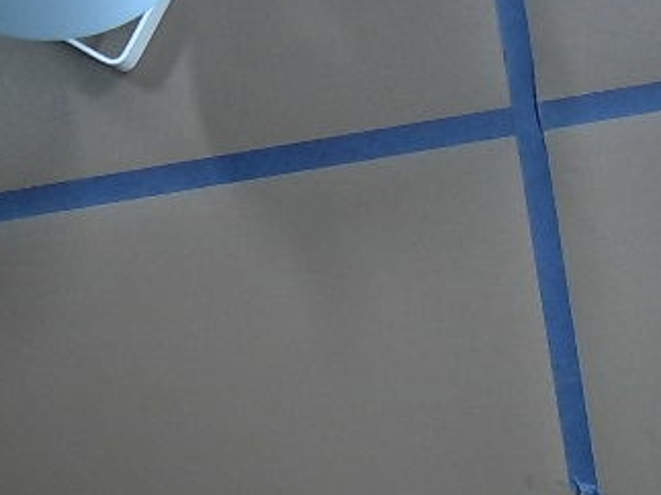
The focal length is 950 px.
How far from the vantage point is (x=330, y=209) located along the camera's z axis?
0.33 metres

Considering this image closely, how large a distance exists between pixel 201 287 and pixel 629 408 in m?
0.16

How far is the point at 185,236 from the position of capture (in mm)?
335

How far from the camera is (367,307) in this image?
33.3cm

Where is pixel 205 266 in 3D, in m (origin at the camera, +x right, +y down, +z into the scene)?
(-0.043, 0.007, 0.335)

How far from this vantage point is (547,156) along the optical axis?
33.1 centimetres

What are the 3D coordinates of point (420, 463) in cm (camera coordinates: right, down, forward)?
(3.2, 7.7, 33.3)

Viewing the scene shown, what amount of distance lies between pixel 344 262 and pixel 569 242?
0.08 m

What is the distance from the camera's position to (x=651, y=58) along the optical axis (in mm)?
330

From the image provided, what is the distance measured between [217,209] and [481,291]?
0.316 ft

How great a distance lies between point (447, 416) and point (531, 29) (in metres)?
0.14

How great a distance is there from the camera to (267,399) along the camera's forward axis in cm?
33.4

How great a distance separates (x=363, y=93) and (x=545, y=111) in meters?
0.06

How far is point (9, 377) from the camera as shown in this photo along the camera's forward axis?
33.7 centimetres

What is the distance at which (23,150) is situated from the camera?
33.6 cm

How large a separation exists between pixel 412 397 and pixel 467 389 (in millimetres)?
20

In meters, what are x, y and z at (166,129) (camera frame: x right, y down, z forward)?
(-0.056, -0.040, 0.335)

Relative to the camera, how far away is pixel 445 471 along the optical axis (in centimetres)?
33.2
